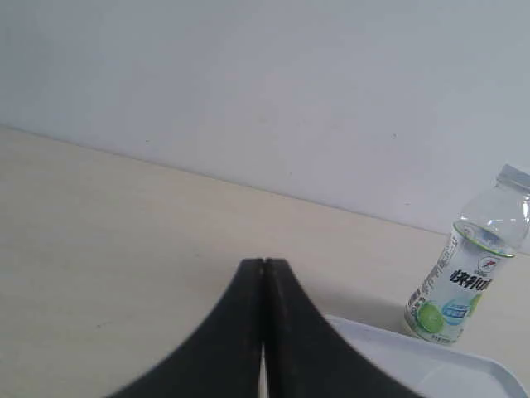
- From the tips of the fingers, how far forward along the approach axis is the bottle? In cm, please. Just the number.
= 28.0
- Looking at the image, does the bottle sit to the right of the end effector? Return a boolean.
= True
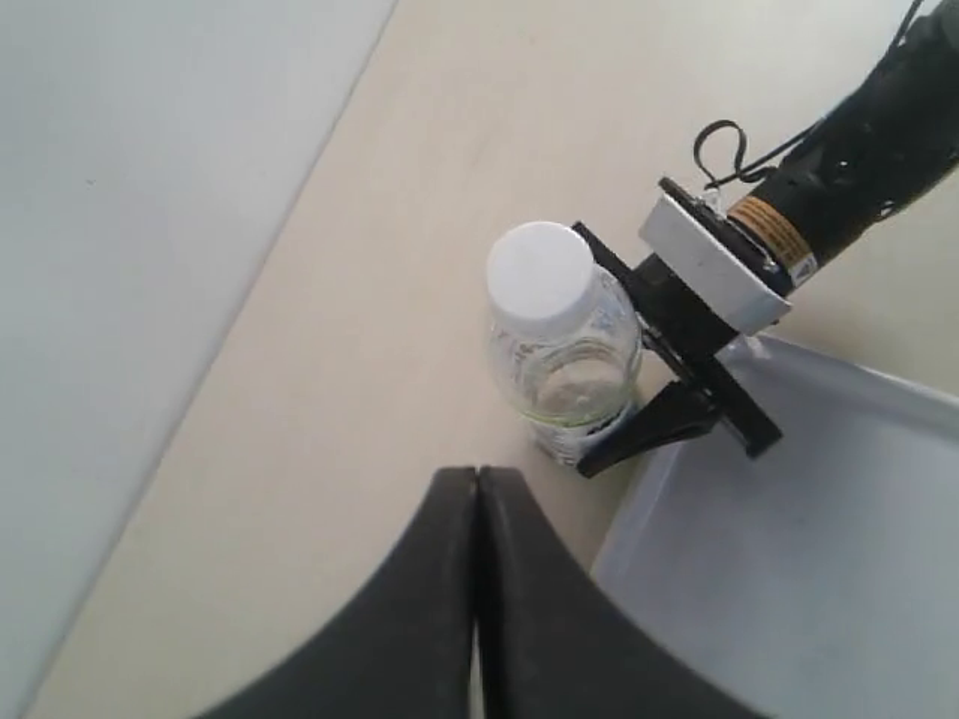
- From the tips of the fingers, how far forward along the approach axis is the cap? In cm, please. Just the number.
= 13.5
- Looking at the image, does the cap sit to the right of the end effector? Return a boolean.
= True
